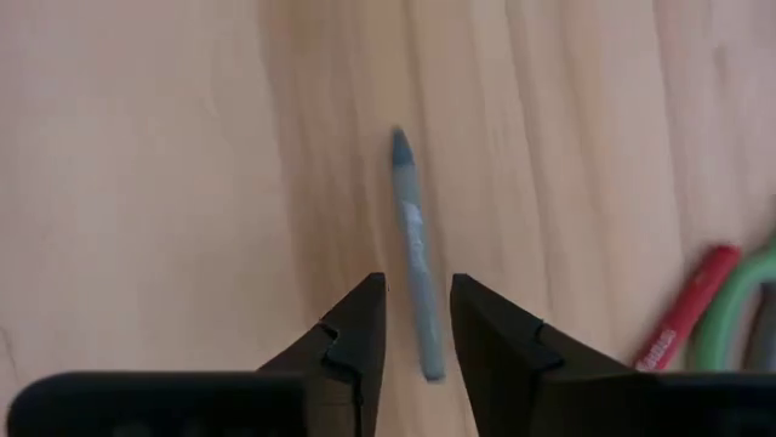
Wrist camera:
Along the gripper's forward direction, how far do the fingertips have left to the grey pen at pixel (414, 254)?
3 cm
